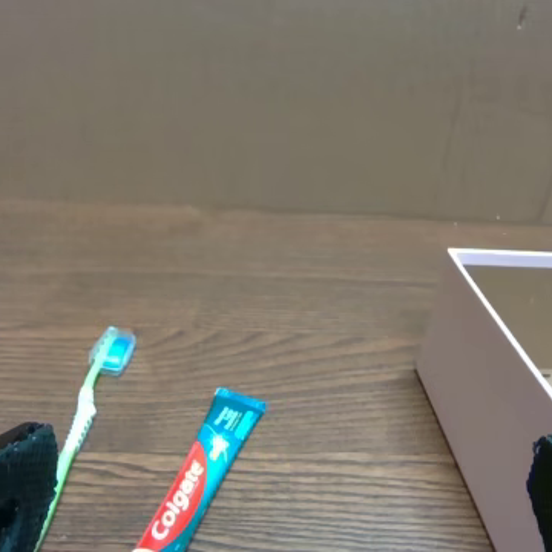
How far should you strafe to line up with the toothpaste tube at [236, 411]? (Unit: cm) A rough figure will do. Answer: 3cm left.
Is the green toothbrush left or right of the gripper, and by how much? (Unit: cm) A rough figure will do. Answer: Best guess: 13cm left.
What is the forward (approach-axis) distance from the jaw tips to the green toothbrush? (Unit: cm) A rough figure will do. Answer: About 23cm along the axis.
how far ahead of the gripper tips is the toothpaste tube along its axis
(Unit: cm) A rough figure will do. Answer: That'd be 17cm.
